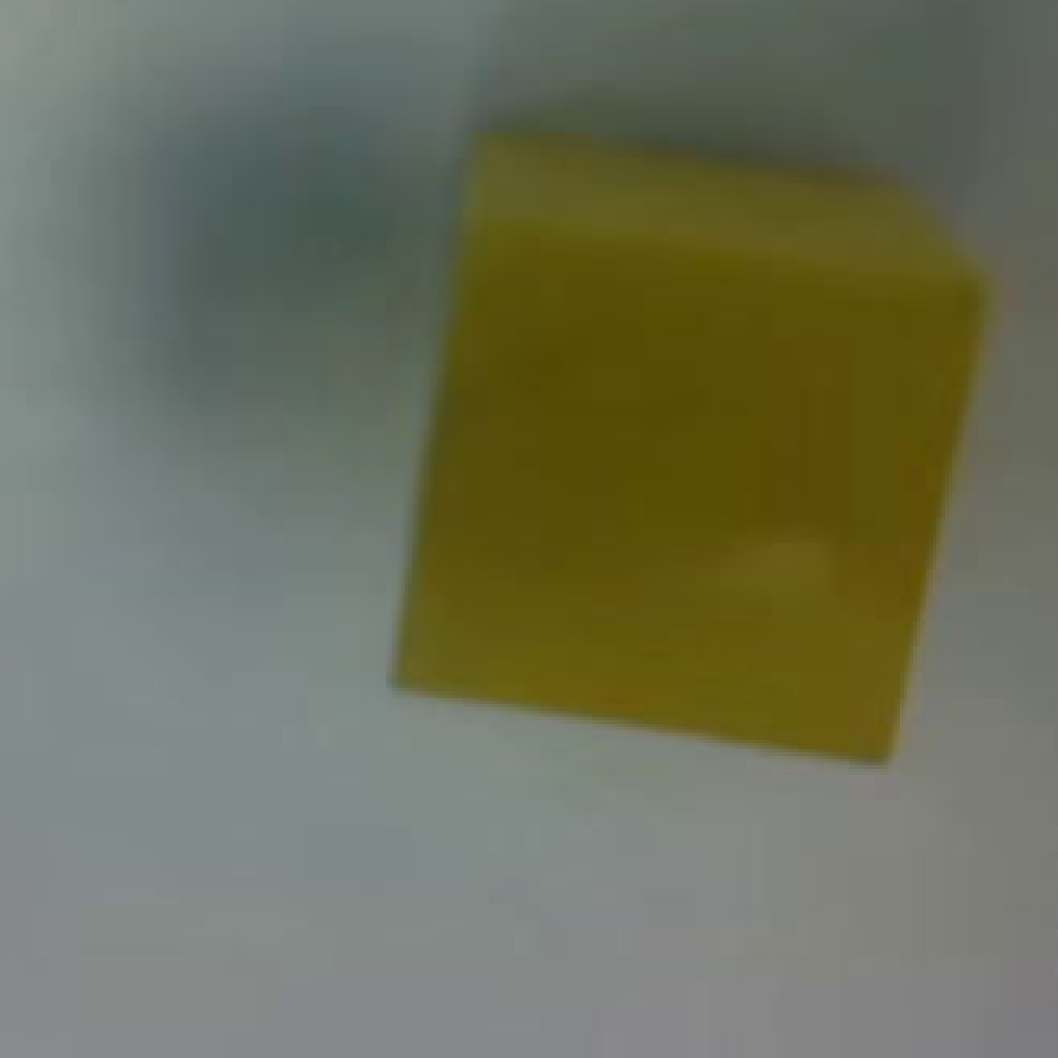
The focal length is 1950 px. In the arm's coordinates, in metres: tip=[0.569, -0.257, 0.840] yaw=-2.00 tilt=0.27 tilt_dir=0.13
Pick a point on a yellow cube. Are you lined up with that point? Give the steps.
Yellow cube: at (683, 451)
Spot straight below the gripper: (391, 507)
Error right in the picture ≈ 0.023 m
Error up in the picture ≈ 0.014 m
Picture right, in the arm's axes = (cos(yaw), sin(yaw)) = (cos(-2.00), sin(-2.00)) = (-0.416, -0.909)
Picture up, in the arm's axes = (-sin(yaw), cos(yaw)) = (0.909, -0.416)
Move = error right × picture right + error up × picture up = 0.023 × (-0.416, -0.909) + 0.014 × (0.909, -0.416) = (0.003, -0.027) m
Goal = tip + move = (0.569, -0.257) + (0.003, -0.027) = (0.572, -0.284) m
Length of the move = √(0.003² + (-0.027)²) = 0.027 m
Lined up (within 0.02 m)? 0.027 ≥ 0.02, so no
